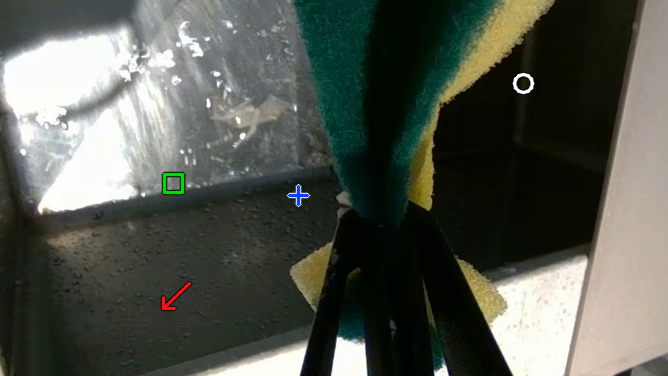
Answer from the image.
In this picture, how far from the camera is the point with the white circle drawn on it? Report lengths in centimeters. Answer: 60.5cm, roughly.
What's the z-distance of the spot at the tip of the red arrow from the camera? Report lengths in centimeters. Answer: Close to 32.3cm.
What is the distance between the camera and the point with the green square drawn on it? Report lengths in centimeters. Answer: 45.7cm or so.
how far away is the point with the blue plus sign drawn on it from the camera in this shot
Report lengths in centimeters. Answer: Roughly 48.1cm.
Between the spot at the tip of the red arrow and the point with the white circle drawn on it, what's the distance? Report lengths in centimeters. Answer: About 43.8cm.
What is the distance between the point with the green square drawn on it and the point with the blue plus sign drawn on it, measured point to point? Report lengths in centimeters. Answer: That's roughly 9.9cm.
